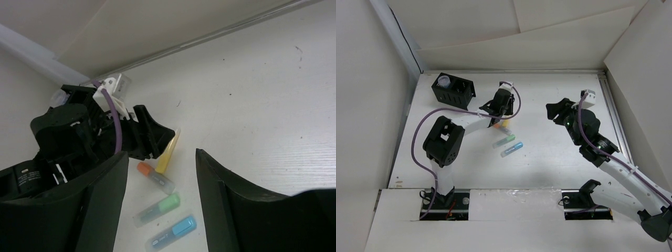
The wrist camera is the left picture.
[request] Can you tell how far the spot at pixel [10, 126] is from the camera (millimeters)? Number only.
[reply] 743
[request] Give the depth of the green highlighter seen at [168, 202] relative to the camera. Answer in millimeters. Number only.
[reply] 430
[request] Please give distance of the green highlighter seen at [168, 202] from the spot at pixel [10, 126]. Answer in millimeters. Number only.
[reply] 671
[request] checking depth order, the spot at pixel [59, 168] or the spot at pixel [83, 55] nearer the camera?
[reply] spot at pixel [59, 168]
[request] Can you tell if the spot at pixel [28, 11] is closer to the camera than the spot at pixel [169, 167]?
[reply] nope
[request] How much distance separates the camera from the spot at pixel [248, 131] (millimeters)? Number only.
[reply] 416
